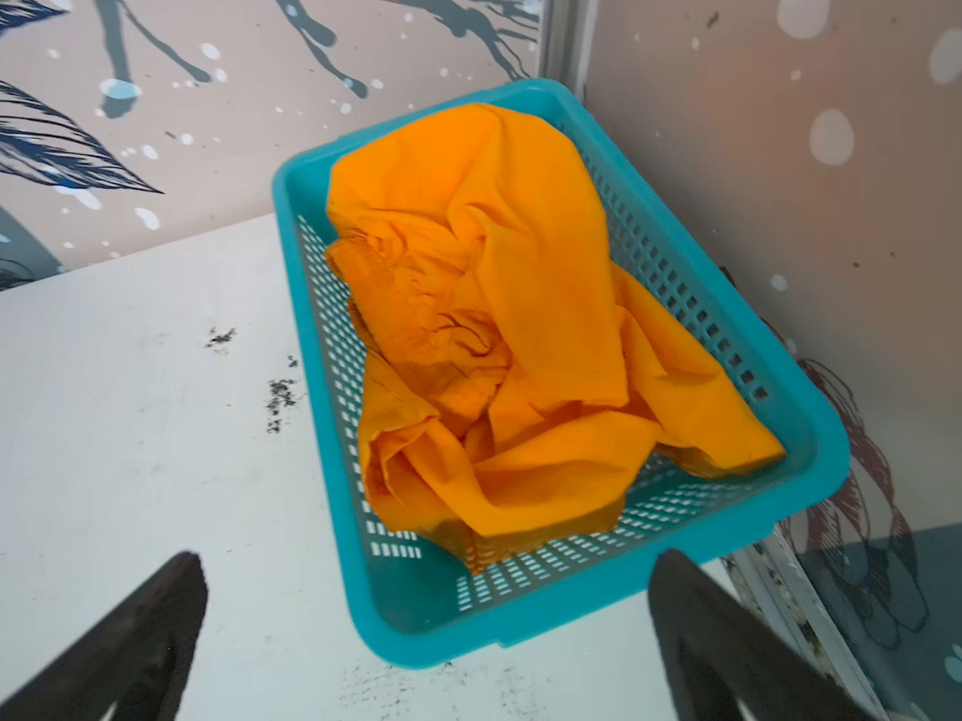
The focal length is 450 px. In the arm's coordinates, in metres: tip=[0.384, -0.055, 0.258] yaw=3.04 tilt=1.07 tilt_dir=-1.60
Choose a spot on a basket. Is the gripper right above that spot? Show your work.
Basket: pixel (428, 612)
Going straight down, the gripper lands at: (464, 611)
Offset right in the picture ≈ -0.019 m
Offset up in the picture ≈ 0.001 m
Picture right, in the arm's axes = (cos(yaw), sin(yaw)) = (cos(3.04), sin(3.04)) = (-0.995, 0.101)
Picture up, in the arm's axes = (-sin(yaw), cos(yaw)) = (-0.101, -0.995)
Move = offset right × picture right + offset up × picture up = -0.019 × (-0.995, 0.101) + 0.001 × (-0.101, -0.995) = (0.019, -0.003) m
Target = tip + move = (0.384, -0.055) + (0.019, -0.003) = (0.403, -0.058) m
Distance to move = √(0.019² + (-0.003)²) = 0.019 m
Lined up (within 0.02 m)? 0.019 < 0.02, so yes
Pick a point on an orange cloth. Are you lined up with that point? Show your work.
Orange cloth: pixel (535, 373)
Going straight down, the gripper lands at: (464, 611)
Offset right in the picture ≈ 0.052 m
Offset up in the picture ≈ 0.124 m
Picture right, in the arm's axes = (cos(yaw), sin(yaw)) = (cos(3.04), sin(3.04)) = (-0.995, 0.101)
Picture up, in the arm's axes = (-sin(yaw), cos(yaw)) = (-0.101, -0.995)
Move = offset right × picture right + offset up × picture up = 0.052 × (-0.995, 0.101) + 0.124 × (-0.101, -0.995) = (-0.064, -0.118) m
Target = tip + move = (0.384, -0.055) + (-0.064, -0.118) = (0.320, -0.173) m
Distance to move = √((-0.064)² + (-0.118)²) = 0.134 m
Lined up (within 0.02 m)? 0.134 ≥ 0.02, so no
